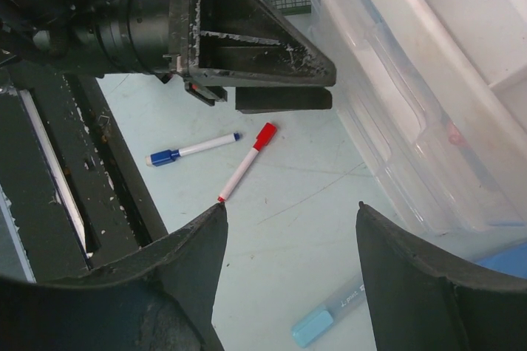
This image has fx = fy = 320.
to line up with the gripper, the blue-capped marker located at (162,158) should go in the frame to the right.
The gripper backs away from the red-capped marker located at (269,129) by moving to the right.
